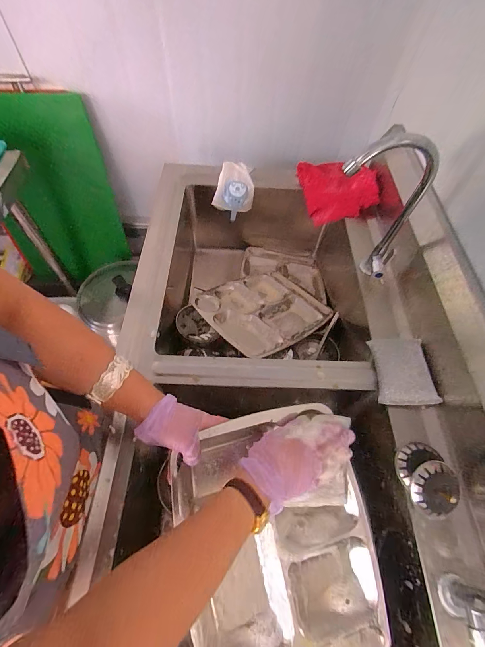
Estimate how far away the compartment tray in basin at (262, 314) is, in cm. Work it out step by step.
Edge pixels: (197, 311), (333, 311)
Physical size ≈ 35.0 cm
Apparent size = 333 - 197 = 136 px
Focal length ≈ 300 px
Distance from the camera = focal length · physical size / apparent size = 300 · 35.0 / 136 = 77.2 cm
